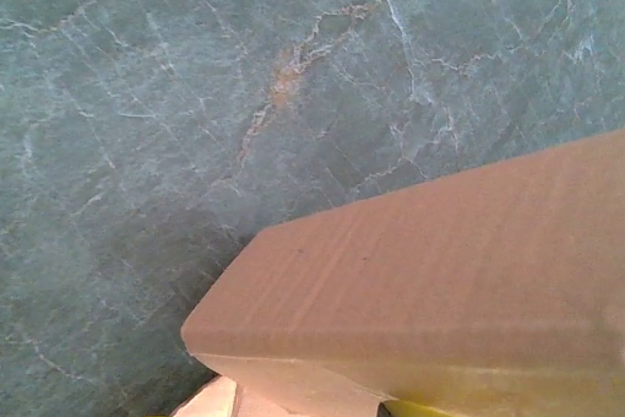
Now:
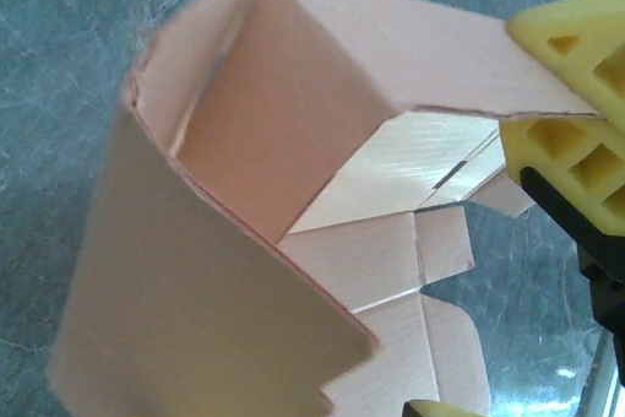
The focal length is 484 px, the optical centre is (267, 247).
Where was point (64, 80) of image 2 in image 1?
[193, 103]
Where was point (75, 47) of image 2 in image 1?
[215, 73]
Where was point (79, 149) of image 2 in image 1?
[185, 177]
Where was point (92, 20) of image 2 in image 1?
[240, 50]
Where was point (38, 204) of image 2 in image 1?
[126, 224]
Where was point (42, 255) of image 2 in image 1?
[112, 278]
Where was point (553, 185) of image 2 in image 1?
moved
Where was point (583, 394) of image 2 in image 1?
out of view
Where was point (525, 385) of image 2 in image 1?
out of view
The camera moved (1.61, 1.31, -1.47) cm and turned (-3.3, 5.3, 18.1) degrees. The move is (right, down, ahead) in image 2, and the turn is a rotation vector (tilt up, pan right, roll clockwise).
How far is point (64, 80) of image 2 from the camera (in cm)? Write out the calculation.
In image 1: (193, 103)
Lens distortion: small
Corrected for the turn = (193, 103) rotated by (3.3, -5.3, -18.1) degrees = (98, 108)
Disparity in x = 98 - 64 = 34 px
Pixels from centre = 98 - 267 = -169 px
Depth = (focal length * move right - pixels from centre * move ahead) / disparity = (484 * 1.61 - (-169) * (-1.47)) / 34 = (779.24 - 248.43) / 34 = 530.81 / 34 = 15.6 cm
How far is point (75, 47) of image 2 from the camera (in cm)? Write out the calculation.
In image 1: (215, 73)
Lens distortion: small
Corrected for the turn = (215, 73) rotated by (3.3, -5.3, -18.1) degrees = (110, 71)
Disparity in x = 110 - 75 = 35 px
Pixels from centre = 110 - 267 = -157 px
Depth = (focal length * move right - pixels from centre * move ahead) / disparity = (484 * 1.61 - (-157) * (-1.47)) / 35 = (779.24 - 230.79) / 35 = 548.45 / 35 = 15.7 cm
